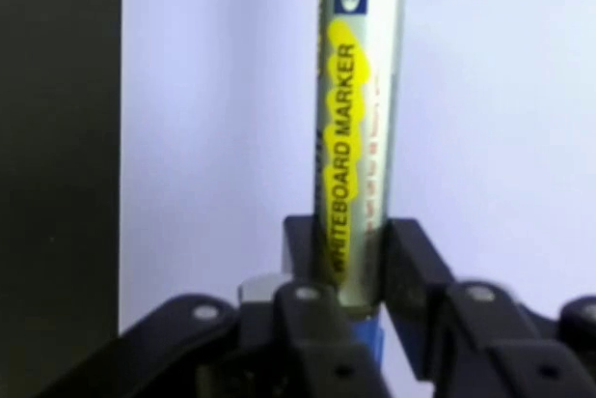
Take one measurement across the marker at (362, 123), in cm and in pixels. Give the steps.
True size ≈ 1.6 cm
Endpoints: (316, 121), (392, 125)
Apparent size = √((392 - 316)² + (125 - 121)²) = 76 px
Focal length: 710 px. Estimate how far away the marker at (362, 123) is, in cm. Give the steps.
Depth = focal length · true size / apparent size = 710 · 1.6 / 76 = 14.9 cm
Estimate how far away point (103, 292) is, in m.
0.23
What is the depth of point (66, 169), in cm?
21.9
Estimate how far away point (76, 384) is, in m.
0.10
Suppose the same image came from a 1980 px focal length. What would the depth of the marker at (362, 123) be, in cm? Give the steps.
Depth = focal length · true size / apparent size = 1980 · 1.6 / 76 = 41.7 cm
